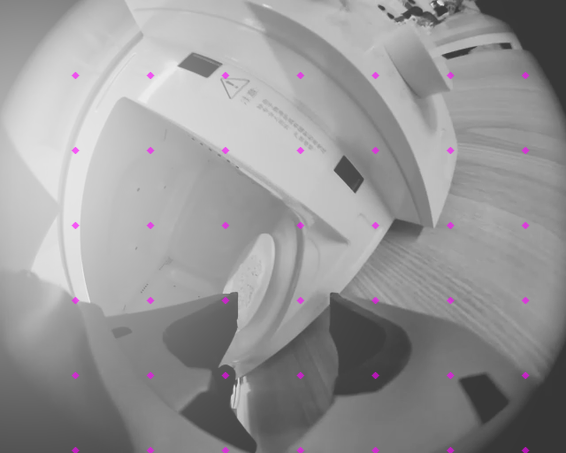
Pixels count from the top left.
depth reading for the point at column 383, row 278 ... 9 cm
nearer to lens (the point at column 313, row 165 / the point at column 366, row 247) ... the point at column 313, row 165
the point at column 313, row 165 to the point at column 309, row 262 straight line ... 7 cm
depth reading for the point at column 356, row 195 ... 8 cm
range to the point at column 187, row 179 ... 22 cm
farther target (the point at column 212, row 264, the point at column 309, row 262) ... the point at column 212, row 264
